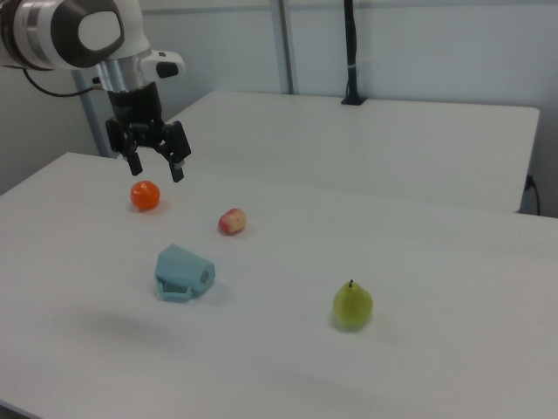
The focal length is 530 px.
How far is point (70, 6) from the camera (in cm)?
66.9
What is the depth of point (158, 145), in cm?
85.6
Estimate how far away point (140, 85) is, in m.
0.811
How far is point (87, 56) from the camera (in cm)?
69.4
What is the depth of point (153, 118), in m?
0.837
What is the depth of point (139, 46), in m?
0.780
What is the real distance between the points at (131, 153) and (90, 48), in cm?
25.3
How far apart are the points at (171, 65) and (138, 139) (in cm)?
14.1
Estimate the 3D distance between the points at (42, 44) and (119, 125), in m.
0.225
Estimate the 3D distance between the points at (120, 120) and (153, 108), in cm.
5.5
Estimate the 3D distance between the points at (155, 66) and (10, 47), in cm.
19.6
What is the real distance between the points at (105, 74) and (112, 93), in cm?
4.9
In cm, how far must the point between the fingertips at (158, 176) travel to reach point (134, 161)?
5.1
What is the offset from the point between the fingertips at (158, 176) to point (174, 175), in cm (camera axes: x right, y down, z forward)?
3.6, 0.1, -3.7
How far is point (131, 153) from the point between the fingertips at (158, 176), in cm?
6.2
